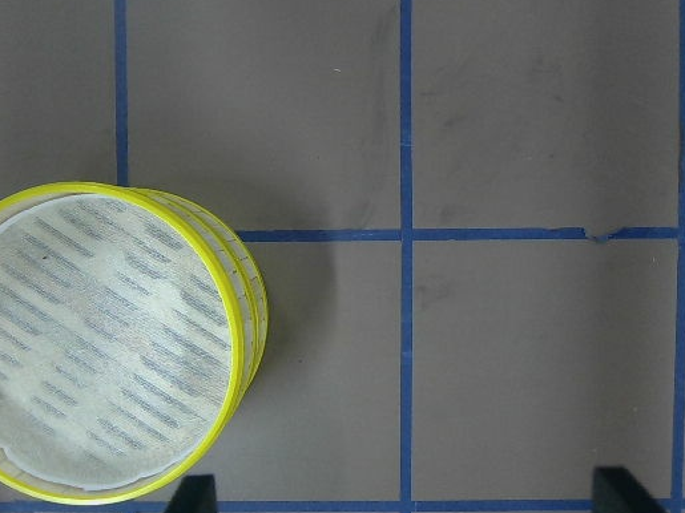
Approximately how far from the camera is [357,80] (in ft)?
1.704

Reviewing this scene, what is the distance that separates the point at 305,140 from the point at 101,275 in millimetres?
196

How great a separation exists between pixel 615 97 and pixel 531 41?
8.4 cm

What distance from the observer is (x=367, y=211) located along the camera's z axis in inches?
20.67

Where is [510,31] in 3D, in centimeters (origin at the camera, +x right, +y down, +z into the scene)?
(14.0, -18.8, 51.3)

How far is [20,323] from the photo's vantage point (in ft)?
1.481

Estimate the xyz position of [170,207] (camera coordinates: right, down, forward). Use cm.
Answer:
(-12.3, -3.5, 44.6)

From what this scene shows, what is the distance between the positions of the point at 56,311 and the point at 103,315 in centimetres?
3.4

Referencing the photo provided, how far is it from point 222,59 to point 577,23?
29.8 centimetres

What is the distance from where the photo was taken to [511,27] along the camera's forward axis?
513 millimetres

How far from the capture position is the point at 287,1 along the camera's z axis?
518 mm

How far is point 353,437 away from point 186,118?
12.14 inches

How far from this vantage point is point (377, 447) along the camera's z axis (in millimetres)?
536

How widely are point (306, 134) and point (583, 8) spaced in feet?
0.829

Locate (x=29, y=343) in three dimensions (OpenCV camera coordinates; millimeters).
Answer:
(-226, 63, 452)

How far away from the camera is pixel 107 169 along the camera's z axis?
53.1 cm

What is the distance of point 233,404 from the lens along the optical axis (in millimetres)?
419

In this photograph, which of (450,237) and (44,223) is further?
(450,237)

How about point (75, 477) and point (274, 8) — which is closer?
point (75, 477)

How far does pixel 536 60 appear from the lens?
513 mm

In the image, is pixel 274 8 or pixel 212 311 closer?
pixel 212 311
